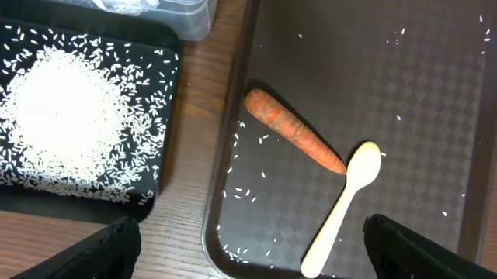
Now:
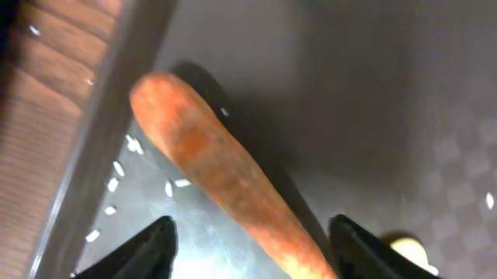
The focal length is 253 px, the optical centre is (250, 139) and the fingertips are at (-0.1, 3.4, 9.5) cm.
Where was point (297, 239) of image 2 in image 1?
[322, 145]
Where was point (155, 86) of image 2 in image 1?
[257, 93]
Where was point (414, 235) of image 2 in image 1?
[371, 140]
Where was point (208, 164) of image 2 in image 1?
[282, 119]
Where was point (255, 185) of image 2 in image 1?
[301, 125]
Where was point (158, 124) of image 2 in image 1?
[261, 107]
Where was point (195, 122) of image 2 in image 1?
[274, 104]
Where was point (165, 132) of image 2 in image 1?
[264, 110]
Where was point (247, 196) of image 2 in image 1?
[299, 129]
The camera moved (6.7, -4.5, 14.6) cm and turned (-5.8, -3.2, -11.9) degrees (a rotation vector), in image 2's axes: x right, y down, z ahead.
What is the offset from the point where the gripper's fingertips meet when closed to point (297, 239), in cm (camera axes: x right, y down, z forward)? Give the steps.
Match in image 1: (322, 145)
Lens distortion: small
Without the rotation = (322, 145) rotated by (5.8, 3.2, 11.9) degrees = (337, 136)
Shift in y = 136 − 239 = -103 px
Pixels from centre = 136 − 139 = -3 px
Depth = (focal length × move down − pixels from centre × move ahead) ÷ shift = (253 × (-4.5) − (-3) × 14.6) ÷ (-103) = (-1138.5 − (-43.8)) ÷ (-103) = -1094.7 ÷ (-103) = 10.6 cm
Right of the camera = (x − centre x) × depth ÷ focal length = (297 − 250) × 10.6 ÷ 253 = 2.0 cm
Down from the camera = (y − centre y) × depth ÷ focal length = (239 − 139) × 10.6 ÷ 253 = 4.2 cm
From the fingertips = (right, down, depth) − fingertips = (2.0, 4.2, 10.6) − (-0.1, 3.4, 9.5) = (2.1, 0.8, 1.1) cm
If I closed now, would that point be between the fingertips? maybe
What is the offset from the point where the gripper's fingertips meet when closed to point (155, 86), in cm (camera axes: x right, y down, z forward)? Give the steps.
Match in image 1: (257, 93)
Lens distortion: small
Without the rotation = (257, 93) rotated by (5.8, 3.2, 11.9) degrees = (284, 70)
Shift in x = 284 − 155 = 129 px
Pixels from centre = 284 − 250 = 34 px
Depth = (focal length × move right − pixels from centre × move ahead) ÷ shift = (253 × 6.7 − 34 × 14.6) ÷ 129 = (1695.1 − 496.4) ÷ 129 = 1198.7 ÷ 129 = 9.3 cm
Right of the camera = (x − centre x) × depth ÷ focal length = (155 − 250) × 9.3 ÷ 253 = -3.5 cm
Down from the camera = (y − centre y) × depth ÷ focal length = (86 − 139) × 9.3 ÷ 253 = -1.9 cm
From the fingertips = (right, down, depth) − fingertips = (-3.5, -1.9, 9.3) − (-0.1, 3.4, 9.5) = (-3.4, -5.3, -0.2) cm
If I closed now, would that point be between the fingertips? no
